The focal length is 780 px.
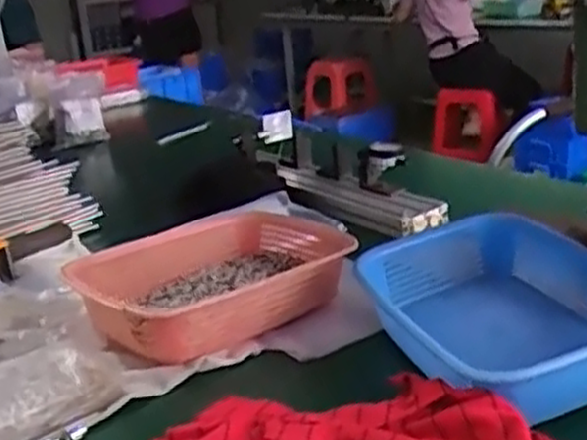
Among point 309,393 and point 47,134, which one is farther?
point 47,134

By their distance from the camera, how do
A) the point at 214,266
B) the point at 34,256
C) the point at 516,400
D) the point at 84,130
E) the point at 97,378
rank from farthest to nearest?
the point at 84,130
the point at 34,256
the point at 214,266
the point at 97,378
the point at 516,400

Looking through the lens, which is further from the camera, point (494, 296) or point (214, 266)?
point (214, 266)

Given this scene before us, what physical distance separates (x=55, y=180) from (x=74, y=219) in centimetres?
8.5

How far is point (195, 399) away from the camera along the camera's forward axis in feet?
2.438

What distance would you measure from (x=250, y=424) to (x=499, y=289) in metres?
0.330

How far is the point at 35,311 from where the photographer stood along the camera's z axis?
0.863 meters

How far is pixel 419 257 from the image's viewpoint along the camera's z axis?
0.846 metres

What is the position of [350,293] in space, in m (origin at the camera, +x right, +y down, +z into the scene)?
(0.067, 0.086, 0.905)

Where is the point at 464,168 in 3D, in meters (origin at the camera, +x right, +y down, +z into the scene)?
(0.255, -0.076, 1.150)

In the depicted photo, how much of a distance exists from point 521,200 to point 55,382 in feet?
2.353

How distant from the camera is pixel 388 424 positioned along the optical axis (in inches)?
24.10

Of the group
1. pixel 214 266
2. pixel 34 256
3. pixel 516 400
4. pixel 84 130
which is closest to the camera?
pixel 516 400

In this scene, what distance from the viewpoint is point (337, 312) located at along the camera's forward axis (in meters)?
0.881

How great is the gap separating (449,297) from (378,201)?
0.336 meters

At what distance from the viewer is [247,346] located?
2.633ft

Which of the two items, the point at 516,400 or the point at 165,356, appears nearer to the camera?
the point at 516,400

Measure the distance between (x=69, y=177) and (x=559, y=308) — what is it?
79.4 centimetres

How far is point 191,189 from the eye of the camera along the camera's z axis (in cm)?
131.7

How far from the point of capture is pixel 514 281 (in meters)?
0.840

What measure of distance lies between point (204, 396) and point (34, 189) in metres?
0.583

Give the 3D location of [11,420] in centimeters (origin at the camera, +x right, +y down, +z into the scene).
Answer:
(-23.2, 16.6, 65.0)

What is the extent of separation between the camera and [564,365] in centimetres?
60.4
